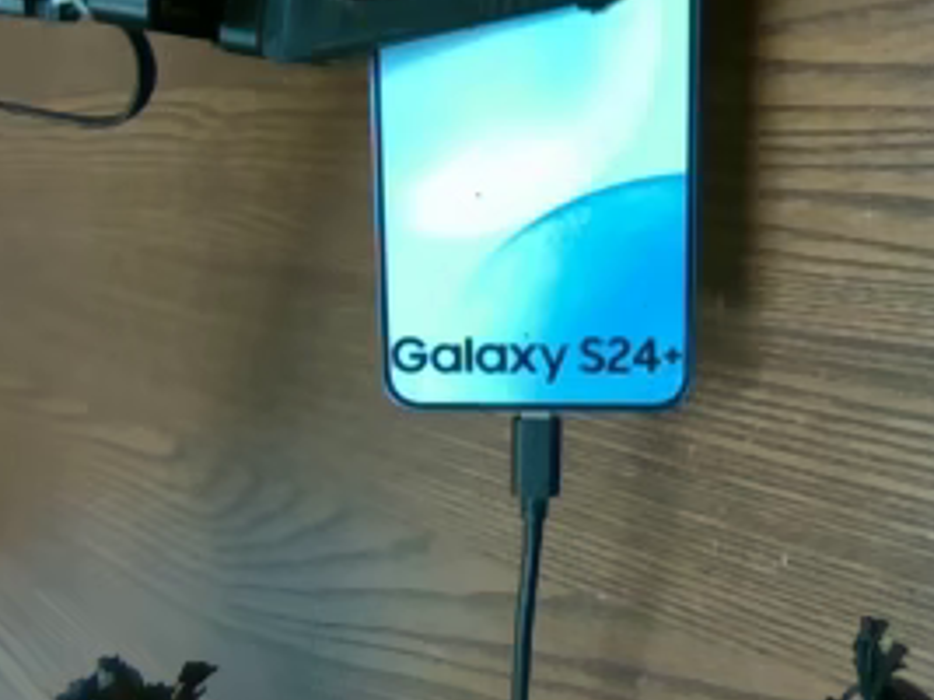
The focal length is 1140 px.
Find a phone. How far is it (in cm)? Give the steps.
Pixel: (529, 110)
Endpoints: (376, 61), (694, 61)
Span in the image = 694 - 376 = 318 px
Actual span: about 7.4 cm
Depth = focal length * actual span / span in the image = 1140 * 7.4 / 318 = 26.5 cm
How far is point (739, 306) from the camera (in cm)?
29.9
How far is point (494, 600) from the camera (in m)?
0.381
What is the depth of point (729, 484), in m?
0.306
